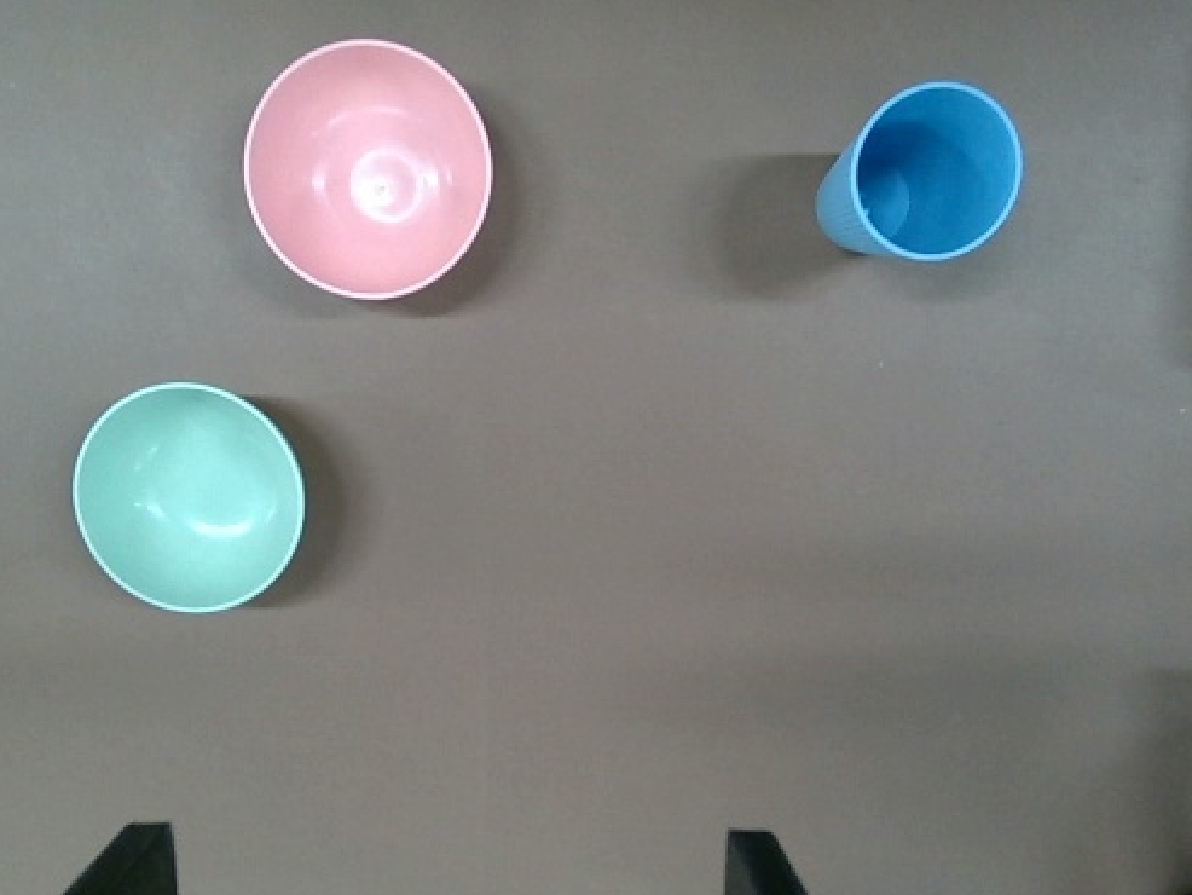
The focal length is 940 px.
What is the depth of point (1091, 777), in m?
0.613
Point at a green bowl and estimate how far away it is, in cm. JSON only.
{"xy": [187, 494], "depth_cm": 58.4}
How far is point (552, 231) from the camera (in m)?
0.559
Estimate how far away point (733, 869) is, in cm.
14.0
